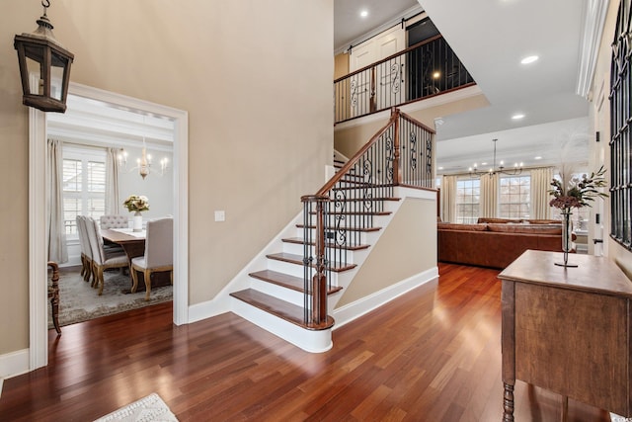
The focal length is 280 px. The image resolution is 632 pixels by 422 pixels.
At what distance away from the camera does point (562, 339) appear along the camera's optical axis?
1362mm

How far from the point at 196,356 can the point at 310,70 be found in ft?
13.0

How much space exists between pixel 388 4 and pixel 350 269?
6.13 m

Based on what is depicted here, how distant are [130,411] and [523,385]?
2529mm

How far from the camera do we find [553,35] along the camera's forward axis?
110 inches

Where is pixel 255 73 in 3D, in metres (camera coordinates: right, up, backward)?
(-0.77, 1.73, -3.55)

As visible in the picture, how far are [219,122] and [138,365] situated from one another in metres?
2.45

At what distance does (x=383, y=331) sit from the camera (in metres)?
2.73

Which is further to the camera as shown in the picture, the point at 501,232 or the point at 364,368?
the point at 501,232

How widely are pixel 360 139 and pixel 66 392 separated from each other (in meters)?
5.80

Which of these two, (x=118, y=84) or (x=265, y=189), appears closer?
(x=118, y=84)

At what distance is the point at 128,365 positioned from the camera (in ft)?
7.07

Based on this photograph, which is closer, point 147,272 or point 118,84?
point 118,84

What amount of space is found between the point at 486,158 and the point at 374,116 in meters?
6.18

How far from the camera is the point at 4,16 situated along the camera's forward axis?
6.64 feet

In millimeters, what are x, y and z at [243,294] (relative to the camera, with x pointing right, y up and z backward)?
(-834, -953, -3234)

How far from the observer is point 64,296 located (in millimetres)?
3740

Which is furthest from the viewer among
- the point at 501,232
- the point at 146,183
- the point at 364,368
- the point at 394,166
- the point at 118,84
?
the point at 146,183

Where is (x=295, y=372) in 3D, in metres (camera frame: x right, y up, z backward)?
(-0.15, -1.18, -2.07)

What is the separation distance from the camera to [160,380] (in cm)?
196

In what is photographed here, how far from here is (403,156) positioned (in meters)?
4.77

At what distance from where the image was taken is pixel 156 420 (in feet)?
5.19

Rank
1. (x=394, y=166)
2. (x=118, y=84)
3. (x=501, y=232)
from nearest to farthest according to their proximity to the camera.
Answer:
(x=118, y=84) → (x=394, y=166) → (x=501, y=232)
